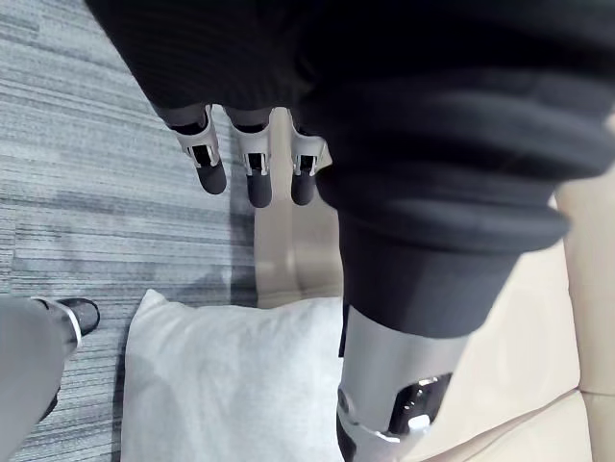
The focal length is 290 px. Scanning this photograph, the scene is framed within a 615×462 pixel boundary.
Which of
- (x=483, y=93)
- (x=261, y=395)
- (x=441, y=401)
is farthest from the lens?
(x=261, y=395)

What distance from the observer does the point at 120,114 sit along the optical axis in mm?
552

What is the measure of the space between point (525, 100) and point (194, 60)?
0.07m

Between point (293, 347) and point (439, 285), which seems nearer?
point (439, 285)

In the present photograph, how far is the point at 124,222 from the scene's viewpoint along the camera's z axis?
52.5cm

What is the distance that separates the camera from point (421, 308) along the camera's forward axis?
0.222 feet

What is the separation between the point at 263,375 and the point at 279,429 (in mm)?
49

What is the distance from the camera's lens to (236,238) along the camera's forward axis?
59.9 cm

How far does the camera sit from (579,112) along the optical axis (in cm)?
5.1

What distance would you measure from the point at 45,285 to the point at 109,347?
0.14 metres

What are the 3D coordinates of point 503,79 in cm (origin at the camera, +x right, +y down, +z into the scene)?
(3.1, -2.7, 4.9)

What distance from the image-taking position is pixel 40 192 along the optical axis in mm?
481

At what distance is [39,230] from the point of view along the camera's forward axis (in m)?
0.47

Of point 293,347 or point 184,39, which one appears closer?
point 184,39

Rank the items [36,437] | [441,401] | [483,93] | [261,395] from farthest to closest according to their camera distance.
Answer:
[36,437], [261,395], [441,401], [483,93]

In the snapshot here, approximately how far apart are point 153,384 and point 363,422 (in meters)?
0.44

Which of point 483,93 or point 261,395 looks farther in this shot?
point 261,395

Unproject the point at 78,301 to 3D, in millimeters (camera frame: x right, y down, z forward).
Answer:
(-383, 101, 470)

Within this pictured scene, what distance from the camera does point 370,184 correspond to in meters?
0.06

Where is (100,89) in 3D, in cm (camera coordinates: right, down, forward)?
(-40.2, -27.9, 54.4)

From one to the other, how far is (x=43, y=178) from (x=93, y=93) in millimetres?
181

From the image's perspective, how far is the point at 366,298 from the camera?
0.07m

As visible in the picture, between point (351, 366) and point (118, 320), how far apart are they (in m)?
0.54
